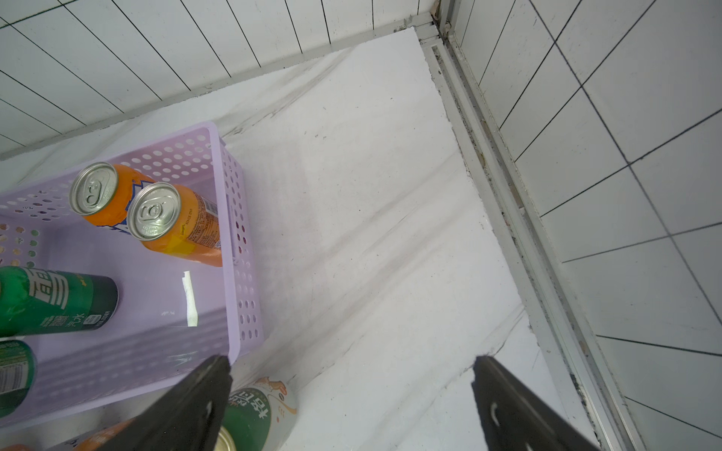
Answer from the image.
Would you say the basket near (99, 367) is left or right of the gripper?
Left.
What's the distance from the claw tips to the gripped can near (171, 217)? In centimetres, please.
~22.3 cm.
Approach-axis distance from fingertips to the basket near (99, 367), please. In centimetres, please.
~14.3 cm.
